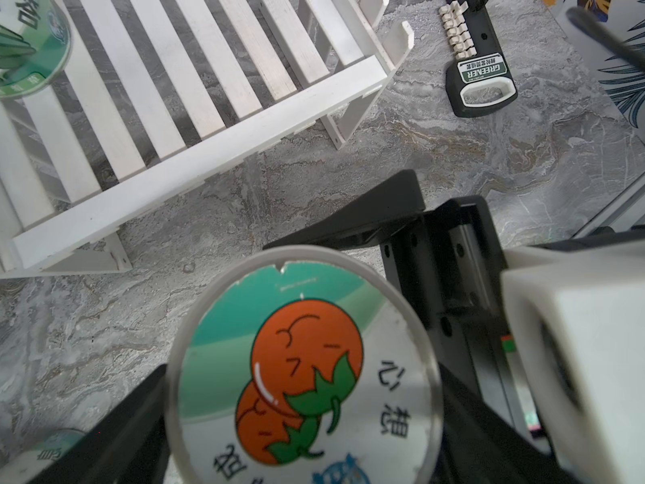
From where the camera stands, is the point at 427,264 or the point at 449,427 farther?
the point at 427,264

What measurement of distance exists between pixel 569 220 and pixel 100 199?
1.764 ft

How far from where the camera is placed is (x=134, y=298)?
0.282 meters

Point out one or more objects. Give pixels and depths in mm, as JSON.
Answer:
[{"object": "small white two-tier slatted shelf", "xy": [188, 167], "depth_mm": 170}, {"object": "grey marble-patterned tabletop", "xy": [45, 335], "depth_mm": 262}, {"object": "black tool marked GREENER", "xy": [481, 79], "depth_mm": 379}]

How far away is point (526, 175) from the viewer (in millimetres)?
397

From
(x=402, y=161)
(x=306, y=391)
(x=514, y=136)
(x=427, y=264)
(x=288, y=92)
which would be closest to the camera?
(x=306, y=391)

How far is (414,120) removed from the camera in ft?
1.214

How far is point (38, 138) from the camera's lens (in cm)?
17.3

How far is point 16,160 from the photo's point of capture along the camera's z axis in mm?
158

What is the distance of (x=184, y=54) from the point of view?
186 millimetres

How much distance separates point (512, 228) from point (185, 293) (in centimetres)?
42.3

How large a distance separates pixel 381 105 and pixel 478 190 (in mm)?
169

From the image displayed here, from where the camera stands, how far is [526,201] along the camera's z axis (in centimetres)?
39.3

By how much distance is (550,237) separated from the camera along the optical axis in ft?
1.296

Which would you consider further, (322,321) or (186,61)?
(186,61)

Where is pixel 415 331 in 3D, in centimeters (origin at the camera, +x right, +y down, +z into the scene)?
(2.9, 2.7, 9.2)

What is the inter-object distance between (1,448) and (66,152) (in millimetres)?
294

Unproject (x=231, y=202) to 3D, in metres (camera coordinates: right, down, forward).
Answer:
(-0.110, -0.045, 0.311)
